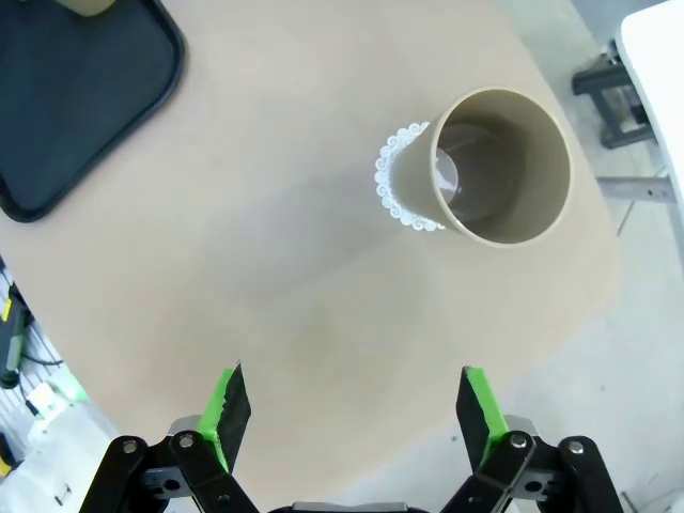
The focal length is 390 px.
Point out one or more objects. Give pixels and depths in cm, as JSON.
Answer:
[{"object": "tray", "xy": [74, 96], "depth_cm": 29.1}]

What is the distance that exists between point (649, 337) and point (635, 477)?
40.96 inches

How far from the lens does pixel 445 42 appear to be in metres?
0.315

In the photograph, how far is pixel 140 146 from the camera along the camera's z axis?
12.26 inches

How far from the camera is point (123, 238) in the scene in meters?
0.326

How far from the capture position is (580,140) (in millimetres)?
1263

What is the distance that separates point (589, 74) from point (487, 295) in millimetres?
1306

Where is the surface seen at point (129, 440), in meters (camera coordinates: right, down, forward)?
(-0.062, 0.049, 0.092)

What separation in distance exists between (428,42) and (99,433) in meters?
0.662

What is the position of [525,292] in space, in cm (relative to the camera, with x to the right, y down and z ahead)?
(18.5, 2.1, 36.8)

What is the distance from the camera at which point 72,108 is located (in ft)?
0.964

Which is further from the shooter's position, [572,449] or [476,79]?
[476,79]

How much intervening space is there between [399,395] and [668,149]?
1.534 feet

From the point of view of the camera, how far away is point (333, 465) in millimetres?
388

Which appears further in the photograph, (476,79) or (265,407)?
(265,407)

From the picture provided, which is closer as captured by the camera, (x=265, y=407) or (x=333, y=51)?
(x=333, y=51)

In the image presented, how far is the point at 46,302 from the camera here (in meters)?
0.328

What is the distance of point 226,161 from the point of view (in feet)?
1.056
